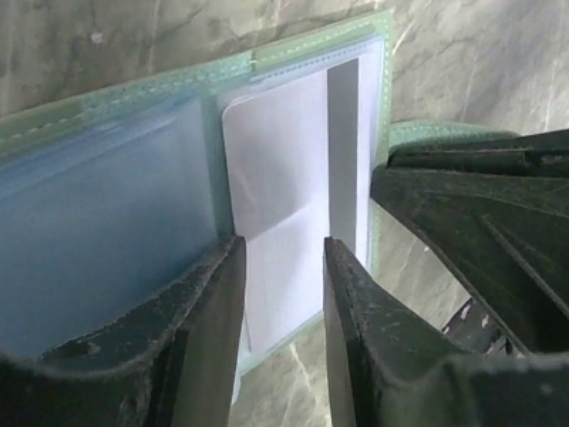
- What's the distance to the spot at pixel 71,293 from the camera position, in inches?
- 4.6 inches
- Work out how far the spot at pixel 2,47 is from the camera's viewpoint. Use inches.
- 3.9 inches
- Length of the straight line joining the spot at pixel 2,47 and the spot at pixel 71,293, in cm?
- 5.0 centimeters
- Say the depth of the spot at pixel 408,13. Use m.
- 0.179 meters
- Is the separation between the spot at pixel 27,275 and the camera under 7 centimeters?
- no
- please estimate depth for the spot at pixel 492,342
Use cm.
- 37.4 centimeters
